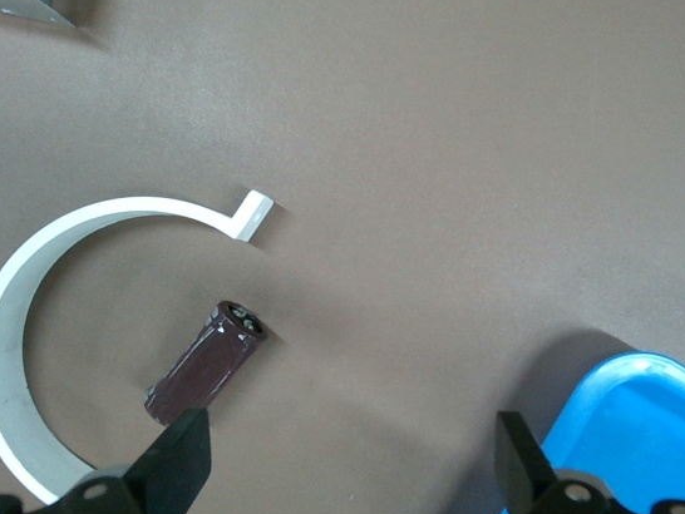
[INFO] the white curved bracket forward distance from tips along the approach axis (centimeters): 7.0
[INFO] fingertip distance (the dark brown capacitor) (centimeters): 8.9
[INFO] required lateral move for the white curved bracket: left
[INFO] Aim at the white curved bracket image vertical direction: down
